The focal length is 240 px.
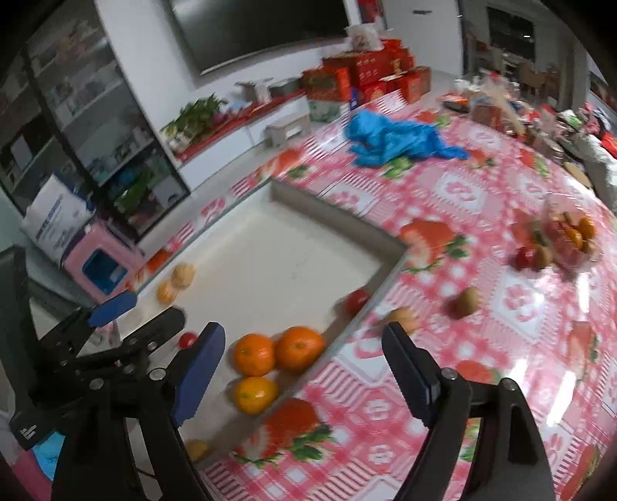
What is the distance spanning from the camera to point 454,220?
245 mm

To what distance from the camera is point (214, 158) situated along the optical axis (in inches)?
54.81

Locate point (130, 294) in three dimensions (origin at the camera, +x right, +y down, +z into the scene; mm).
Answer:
(-170, 30, 188)

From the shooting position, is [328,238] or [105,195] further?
[105,195]

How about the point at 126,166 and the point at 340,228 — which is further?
the point at 126,166

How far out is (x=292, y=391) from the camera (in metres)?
0.159

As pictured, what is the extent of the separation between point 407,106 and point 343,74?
1267mm

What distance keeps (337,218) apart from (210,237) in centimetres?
16.0

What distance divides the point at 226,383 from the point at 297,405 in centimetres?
7.1

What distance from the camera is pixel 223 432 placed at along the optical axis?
165mm

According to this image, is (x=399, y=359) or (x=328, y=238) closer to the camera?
(x=399, y=359)

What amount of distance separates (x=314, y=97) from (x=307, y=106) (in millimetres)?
117

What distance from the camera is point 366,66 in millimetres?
1383

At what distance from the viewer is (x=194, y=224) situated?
0.293m

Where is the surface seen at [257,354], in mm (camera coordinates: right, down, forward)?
(-35, 72, 175)

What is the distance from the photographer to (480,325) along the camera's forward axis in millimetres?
172

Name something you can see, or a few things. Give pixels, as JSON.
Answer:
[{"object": "white sack", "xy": [58, 220]}]

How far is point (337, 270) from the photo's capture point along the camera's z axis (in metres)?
0.239
